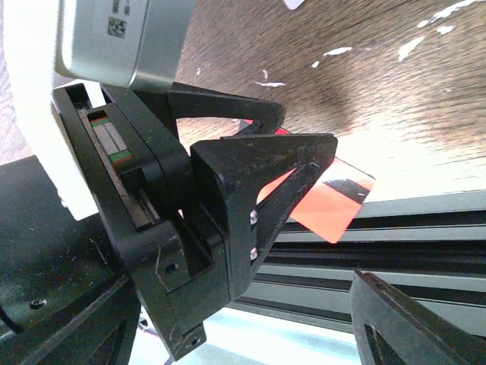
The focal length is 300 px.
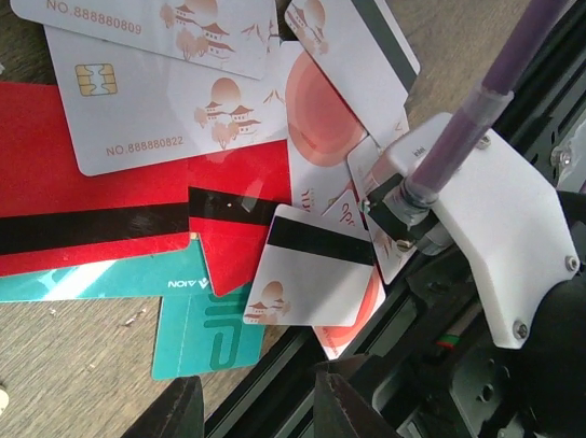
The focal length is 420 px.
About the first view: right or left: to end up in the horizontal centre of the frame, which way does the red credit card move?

Left

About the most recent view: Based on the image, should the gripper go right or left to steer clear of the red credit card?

Right

